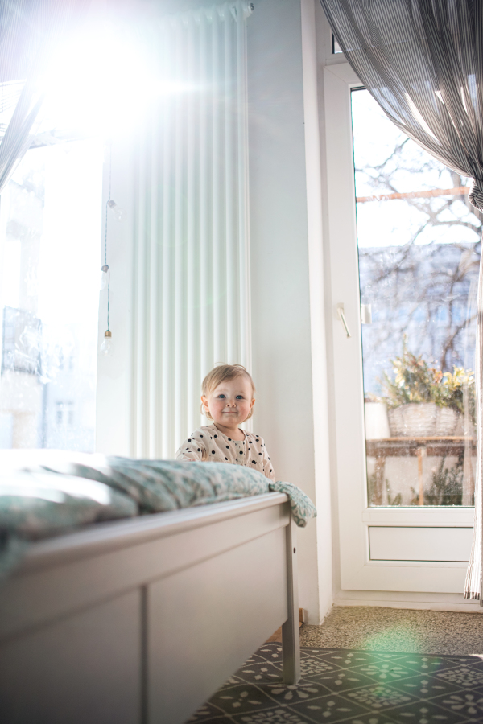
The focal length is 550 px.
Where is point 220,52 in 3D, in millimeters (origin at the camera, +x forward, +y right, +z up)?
(2096, -81, 1175)

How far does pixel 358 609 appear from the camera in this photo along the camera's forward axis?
1.91 metres

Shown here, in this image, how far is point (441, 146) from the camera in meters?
1.81

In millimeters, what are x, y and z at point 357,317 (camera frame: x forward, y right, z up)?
(2117, 443, 171)

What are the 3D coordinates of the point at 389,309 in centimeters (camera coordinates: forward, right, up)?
(211, 56, 20)

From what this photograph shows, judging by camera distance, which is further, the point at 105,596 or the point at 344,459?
the point at 344,459

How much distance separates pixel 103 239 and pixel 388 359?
122 cm

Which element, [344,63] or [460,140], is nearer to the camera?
[460,140]

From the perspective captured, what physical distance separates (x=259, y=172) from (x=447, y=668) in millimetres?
1649

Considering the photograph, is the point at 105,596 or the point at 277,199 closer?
the point at 105,596

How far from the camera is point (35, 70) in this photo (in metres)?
2.03

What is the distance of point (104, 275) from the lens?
7.02ft

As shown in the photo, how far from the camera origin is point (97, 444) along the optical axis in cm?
206

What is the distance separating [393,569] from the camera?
1962 mm

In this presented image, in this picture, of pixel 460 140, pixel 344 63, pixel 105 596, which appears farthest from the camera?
pixel 344 63

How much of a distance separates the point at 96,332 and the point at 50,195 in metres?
0.68

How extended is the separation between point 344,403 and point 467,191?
909mm

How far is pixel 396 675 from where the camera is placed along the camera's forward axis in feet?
4.27

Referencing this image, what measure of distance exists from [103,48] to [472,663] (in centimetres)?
241

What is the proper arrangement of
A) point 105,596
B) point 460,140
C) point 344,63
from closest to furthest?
point 105,596 → point 460,140 → point 344,63

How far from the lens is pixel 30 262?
2.37 meters

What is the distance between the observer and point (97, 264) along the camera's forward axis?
2.28 metres

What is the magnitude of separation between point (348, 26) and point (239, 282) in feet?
3.18
